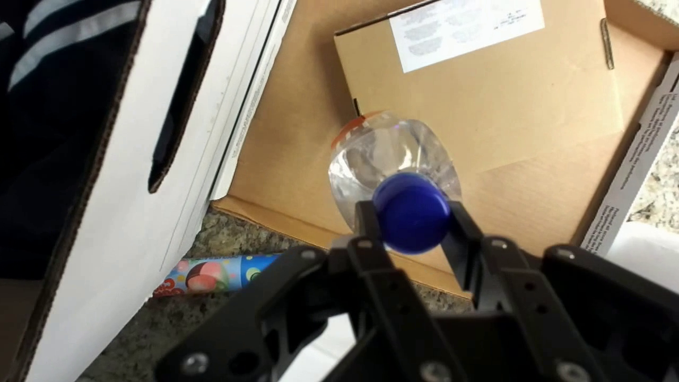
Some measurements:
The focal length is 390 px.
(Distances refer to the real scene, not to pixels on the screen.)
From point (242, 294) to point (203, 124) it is 16.2 centimetres.
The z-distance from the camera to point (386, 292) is 9.6 centimetres.
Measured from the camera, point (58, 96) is 20.9 centimetres away.
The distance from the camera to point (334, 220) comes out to 40.9 centimetres.
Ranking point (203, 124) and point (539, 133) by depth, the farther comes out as point (539, 133).
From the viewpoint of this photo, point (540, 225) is 44.1 centimetres away.
